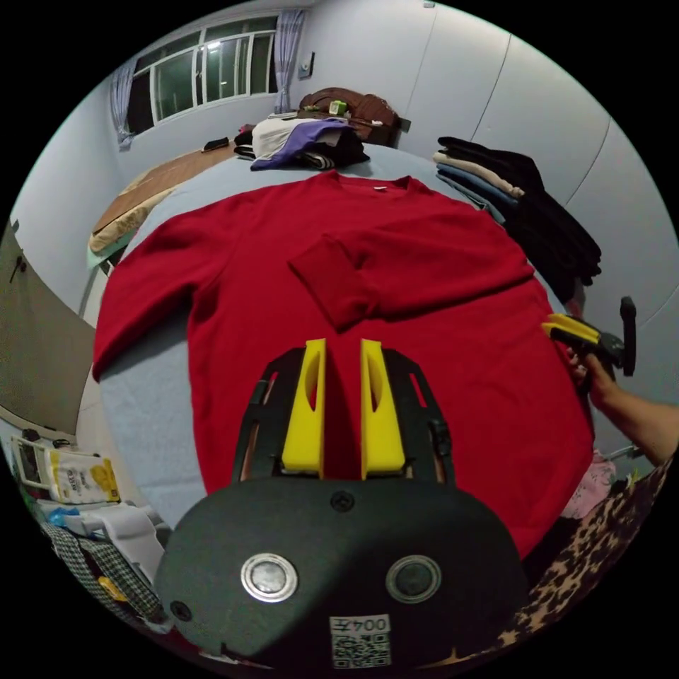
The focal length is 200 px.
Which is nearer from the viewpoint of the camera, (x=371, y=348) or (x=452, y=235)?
(x=371, y=348)

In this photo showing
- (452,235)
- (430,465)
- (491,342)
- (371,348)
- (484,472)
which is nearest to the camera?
(430,465)

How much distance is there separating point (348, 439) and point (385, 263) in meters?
0.191

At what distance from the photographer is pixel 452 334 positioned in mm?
206

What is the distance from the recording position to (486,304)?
237 millimetres

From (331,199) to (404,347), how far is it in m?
0.287

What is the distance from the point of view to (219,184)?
314 mm

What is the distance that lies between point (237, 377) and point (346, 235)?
19.0 centimetres

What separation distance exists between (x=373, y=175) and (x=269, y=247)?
0.396 m

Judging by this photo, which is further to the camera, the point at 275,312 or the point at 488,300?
the point at 488,300

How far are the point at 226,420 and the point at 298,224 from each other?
0.855ft

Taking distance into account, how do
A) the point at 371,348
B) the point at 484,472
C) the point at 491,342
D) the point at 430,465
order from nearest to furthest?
the point at 430,465 < the point at 371,348 < the point at 484,472 < the point at 491,342

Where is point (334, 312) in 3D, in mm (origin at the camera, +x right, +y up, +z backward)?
(-7, 32, -189)

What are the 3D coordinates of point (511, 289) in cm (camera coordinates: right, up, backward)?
(29.5, 9.8, -26.5)

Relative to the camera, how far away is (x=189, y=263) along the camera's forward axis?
0.656ft

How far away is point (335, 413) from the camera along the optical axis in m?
0.158

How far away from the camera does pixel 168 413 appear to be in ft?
0.457

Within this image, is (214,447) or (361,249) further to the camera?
(361,249)

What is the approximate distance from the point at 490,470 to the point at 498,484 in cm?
2.4

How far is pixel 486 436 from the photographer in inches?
6.37

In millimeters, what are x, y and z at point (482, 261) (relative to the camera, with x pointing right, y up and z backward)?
(231, 140, -264)

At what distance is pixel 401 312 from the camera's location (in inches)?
8.12

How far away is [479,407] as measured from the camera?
174mm
